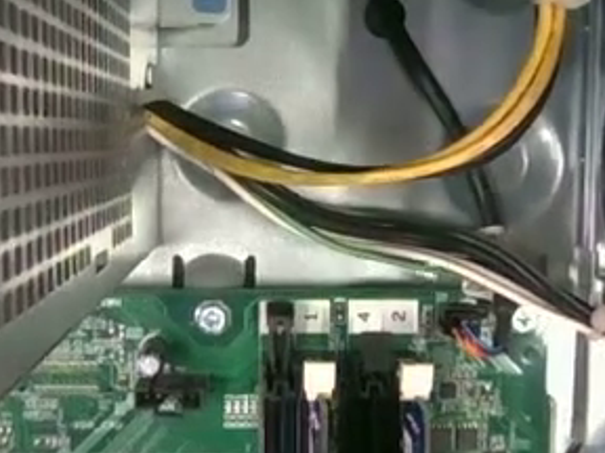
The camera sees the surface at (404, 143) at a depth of 0.204 meters.
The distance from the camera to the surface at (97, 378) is 0.196 meters.
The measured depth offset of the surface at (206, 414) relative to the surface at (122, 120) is 0.045 meters.
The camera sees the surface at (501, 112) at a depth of 0.143 meters.
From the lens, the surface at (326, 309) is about 0.196 meters away.
